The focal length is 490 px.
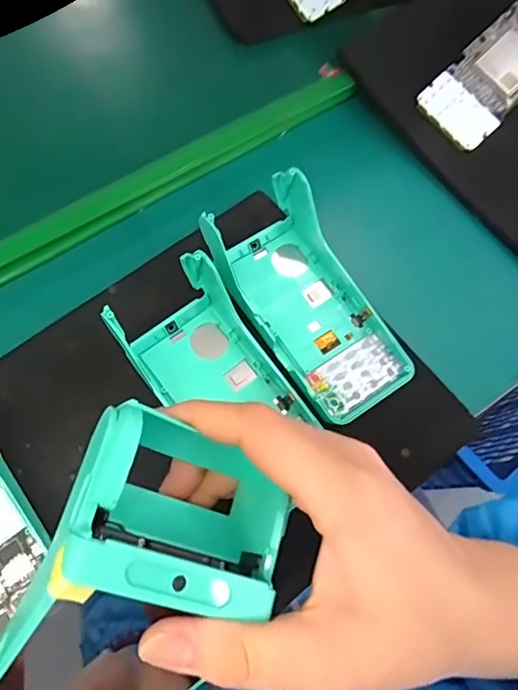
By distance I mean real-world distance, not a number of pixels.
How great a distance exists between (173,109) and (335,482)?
3.754ft

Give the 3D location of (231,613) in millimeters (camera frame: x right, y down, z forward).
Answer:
(-9, 89, 163)

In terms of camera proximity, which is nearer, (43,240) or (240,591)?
(240,591)

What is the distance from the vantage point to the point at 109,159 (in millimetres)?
1183

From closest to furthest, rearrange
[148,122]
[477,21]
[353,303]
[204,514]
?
1. [204,514]
2. [353,303]
3. [477,21]
4. [148,122]

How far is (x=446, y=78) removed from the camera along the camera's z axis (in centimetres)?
43.2

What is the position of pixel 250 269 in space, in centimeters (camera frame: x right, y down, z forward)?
(-0.7, -5.7, 37.2)

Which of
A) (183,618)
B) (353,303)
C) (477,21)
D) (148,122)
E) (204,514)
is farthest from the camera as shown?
(148,122)

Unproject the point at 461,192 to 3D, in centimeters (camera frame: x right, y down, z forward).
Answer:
(16.9, -12.8, 42.6)

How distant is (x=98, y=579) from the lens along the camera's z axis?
0.479ft

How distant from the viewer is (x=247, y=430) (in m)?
0.182

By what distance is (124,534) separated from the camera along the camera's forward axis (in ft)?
0.561

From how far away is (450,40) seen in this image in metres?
0.442

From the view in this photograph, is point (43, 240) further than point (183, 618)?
Yes

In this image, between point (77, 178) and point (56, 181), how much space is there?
5.1 cm

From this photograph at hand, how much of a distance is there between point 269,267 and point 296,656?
0.877ft

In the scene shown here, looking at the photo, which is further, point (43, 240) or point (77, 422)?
point (43, 240)

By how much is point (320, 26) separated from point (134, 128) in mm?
830

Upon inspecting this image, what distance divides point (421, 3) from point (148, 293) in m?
0.378

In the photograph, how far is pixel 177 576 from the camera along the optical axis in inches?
6.23

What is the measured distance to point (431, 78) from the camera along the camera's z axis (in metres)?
0.433

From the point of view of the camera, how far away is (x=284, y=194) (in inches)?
14.39

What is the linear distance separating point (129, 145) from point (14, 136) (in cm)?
27.1
